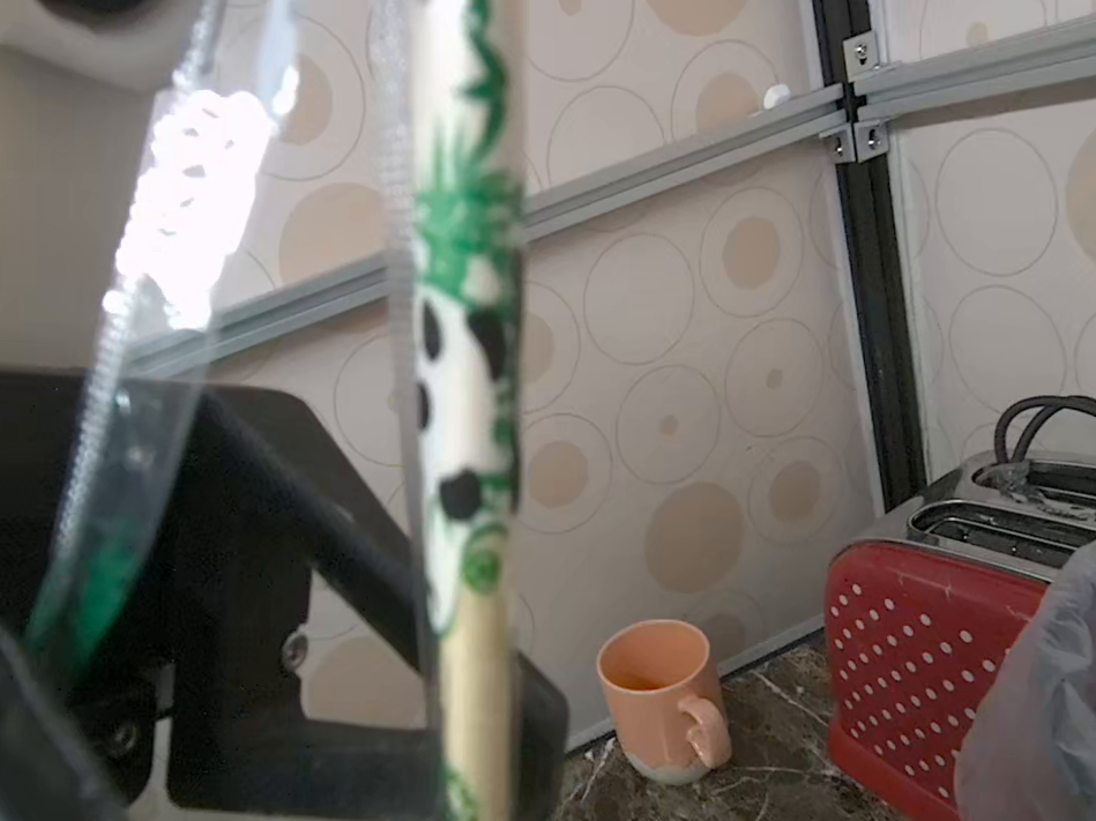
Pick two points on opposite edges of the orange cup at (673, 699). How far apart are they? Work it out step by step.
Real size ~ 8.2 cm
Edges: (614, 715), (720, 688)
Size in pixels = sqrt((720 - 614)**2 + (715 - 688)**2) = 109 px
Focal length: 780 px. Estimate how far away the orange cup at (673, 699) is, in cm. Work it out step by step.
Depth = focal length * real size / size in pixels = 780 * 8.2 / 109 = 58.7 cm
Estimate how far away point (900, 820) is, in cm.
52.9
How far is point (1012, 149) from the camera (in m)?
0.552
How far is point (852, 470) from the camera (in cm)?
76.9
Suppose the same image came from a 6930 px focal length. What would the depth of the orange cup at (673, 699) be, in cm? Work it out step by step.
Depth = focal length * real size / size in pixels = 6930 * 8.2 / 109 = 521.3 cm
